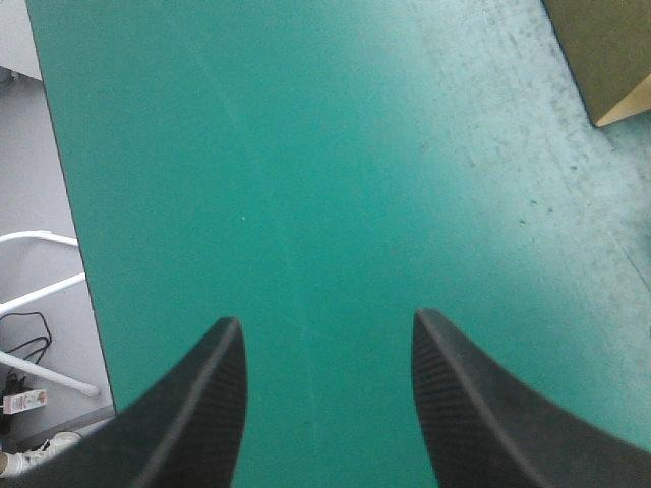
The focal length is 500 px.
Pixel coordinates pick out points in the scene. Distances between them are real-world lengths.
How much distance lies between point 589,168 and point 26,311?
1.948 m

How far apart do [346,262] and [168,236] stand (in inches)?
6.44

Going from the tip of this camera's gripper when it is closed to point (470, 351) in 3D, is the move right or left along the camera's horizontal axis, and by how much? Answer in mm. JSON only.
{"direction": "right", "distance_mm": 26}

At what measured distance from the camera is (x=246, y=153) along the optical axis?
1.311 ft

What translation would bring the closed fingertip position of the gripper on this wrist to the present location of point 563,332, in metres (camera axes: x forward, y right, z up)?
(0.174, 0.138, -0.035)

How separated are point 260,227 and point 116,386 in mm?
193

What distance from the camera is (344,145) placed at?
1.196 feet

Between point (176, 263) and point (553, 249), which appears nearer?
point (553, 249)

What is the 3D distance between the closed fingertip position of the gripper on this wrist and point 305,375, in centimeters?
25.5

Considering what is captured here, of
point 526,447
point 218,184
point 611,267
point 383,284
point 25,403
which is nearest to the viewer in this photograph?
point 526,447

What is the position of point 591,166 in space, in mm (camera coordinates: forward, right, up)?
(296, 157, 31)

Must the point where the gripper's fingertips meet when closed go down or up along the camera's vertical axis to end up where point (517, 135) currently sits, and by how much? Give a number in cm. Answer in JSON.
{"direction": "up", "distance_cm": 8.3}

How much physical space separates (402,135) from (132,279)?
261mm

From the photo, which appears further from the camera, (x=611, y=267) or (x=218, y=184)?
(x=218, y=184)

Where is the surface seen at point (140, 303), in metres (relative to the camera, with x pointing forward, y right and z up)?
(0.431, -0.154, -0.072)

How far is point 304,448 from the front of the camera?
35.7cm

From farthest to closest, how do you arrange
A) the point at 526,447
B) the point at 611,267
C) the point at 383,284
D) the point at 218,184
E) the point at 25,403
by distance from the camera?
the point at 25,403 > the point at 218,184 > the point at 383,284 > the point at 611,267 > the point at 526,447

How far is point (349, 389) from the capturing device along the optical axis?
1.138 feet

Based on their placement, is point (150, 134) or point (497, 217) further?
point (150, 134)

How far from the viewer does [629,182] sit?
0.288 m

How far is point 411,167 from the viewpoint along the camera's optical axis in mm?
342

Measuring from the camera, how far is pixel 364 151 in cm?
35.7

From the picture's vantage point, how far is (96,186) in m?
0.465

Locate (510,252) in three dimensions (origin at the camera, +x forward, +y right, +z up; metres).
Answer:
(0.311, 0.116, -0.021)

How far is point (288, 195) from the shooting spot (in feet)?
1.248

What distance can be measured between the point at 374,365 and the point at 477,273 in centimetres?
9.3

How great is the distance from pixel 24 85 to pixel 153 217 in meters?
1.690
